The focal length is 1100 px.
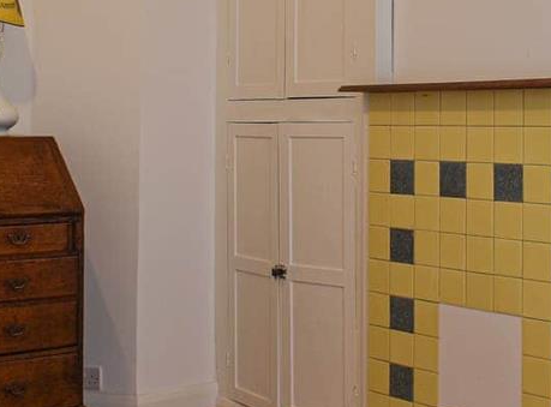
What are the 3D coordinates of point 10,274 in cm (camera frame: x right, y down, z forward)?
(-83, 22, 357)

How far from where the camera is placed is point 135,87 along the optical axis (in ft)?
13.3

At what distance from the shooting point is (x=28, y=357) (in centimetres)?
361

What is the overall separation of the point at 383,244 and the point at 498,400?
63cm

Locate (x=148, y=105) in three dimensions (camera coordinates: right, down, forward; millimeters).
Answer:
(-463, -362, 4074)

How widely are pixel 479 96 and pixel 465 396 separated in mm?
887

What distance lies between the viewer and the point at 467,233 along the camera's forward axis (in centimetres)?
324

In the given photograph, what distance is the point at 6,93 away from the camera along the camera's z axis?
4.19 meters

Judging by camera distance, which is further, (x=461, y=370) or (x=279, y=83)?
(x=279, y=83)

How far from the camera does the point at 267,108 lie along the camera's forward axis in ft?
13.1

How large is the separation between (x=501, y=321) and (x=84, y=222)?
155 cm

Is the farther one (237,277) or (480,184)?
(237,277)

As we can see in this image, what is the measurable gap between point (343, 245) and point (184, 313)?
31.8 inches

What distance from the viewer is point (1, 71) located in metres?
4.18

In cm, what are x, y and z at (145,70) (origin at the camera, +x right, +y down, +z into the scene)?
(-47, -49, 406)

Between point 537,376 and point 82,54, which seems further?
point 82,54

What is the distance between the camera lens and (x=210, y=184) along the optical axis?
4.26 metres

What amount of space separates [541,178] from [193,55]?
64.9 inches

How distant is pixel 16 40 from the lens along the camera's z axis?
4192mm

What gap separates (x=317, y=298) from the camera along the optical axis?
150 inches

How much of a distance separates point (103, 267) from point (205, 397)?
0.63 metres
